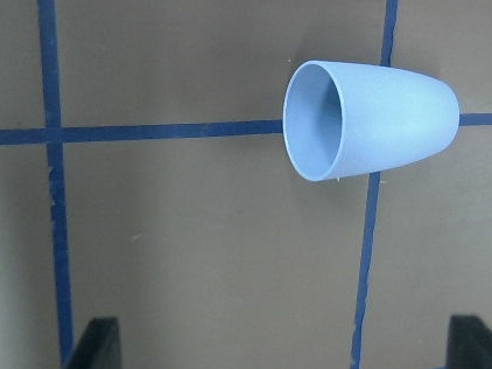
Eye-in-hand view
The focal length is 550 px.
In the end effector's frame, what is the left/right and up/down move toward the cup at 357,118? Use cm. Shift 5.4 centimeters to the right and 4.8 centimeters up.
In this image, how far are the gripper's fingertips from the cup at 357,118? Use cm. It's 20.3 centimeters.
